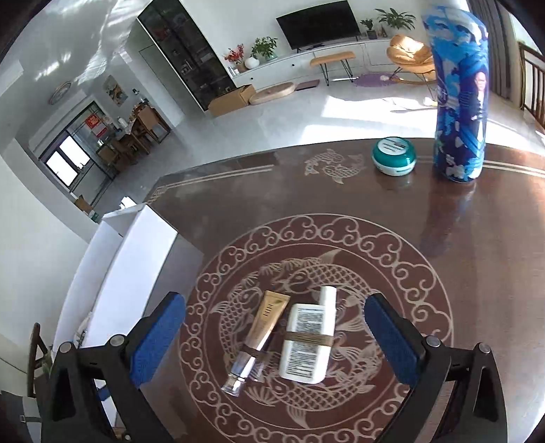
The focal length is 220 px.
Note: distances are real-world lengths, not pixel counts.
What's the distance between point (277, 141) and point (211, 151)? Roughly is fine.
83 cm.

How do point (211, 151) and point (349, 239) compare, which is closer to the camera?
Point (349, 239).

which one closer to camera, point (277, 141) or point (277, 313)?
Point (277, 313).

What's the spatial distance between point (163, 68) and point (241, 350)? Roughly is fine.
510 cm.

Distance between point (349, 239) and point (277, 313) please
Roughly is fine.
13 cm.

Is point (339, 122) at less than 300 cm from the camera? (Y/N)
Y.

